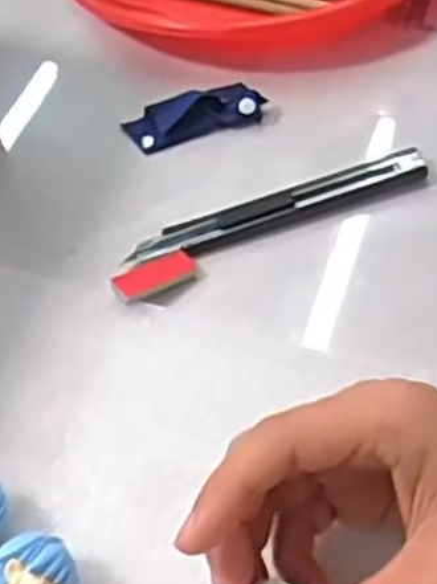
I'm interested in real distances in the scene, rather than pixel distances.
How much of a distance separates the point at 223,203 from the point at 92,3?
14.8cm

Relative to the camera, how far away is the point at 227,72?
459 millimetres

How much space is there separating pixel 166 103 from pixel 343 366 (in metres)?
0.163

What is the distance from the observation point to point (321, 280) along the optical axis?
38.2cm

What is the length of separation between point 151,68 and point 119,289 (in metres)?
0.145

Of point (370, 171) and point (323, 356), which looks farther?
point (370, 171)

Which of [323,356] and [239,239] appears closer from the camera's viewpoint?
[323,356]

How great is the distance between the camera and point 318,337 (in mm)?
364

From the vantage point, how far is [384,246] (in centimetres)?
38.7

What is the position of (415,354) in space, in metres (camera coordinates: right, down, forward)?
(0.079, 0.025, 0.361)

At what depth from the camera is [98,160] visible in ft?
1.432

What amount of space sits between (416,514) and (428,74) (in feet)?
0.825

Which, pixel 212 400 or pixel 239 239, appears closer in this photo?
pixel 212 400

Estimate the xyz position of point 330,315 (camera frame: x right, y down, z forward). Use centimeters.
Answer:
(4.6, 1.0, 36.9)

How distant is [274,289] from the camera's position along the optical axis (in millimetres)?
381

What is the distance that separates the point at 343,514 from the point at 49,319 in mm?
149

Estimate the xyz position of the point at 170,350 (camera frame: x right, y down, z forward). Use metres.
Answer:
(-0.019, 0.023, 0.368)

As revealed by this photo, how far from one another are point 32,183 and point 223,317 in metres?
0.122

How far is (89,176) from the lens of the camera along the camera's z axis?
16.94 inches

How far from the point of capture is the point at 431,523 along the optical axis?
0.873 ft

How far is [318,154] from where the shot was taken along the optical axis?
43.0 centimetres
